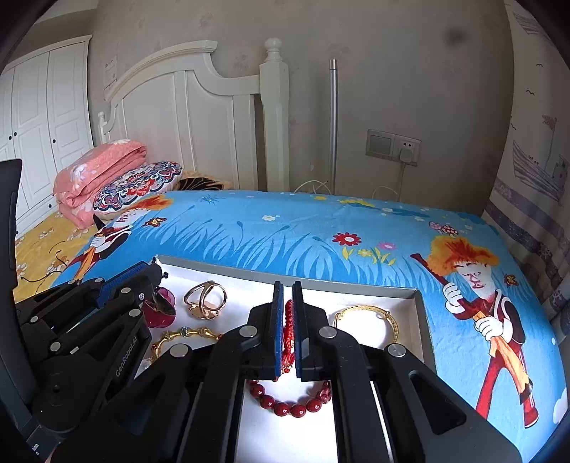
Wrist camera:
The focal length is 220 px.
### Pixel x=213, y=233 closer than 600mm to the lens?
yes

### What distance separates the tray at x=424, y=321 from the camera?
~154mm

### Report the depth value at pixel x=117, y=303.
~86mm

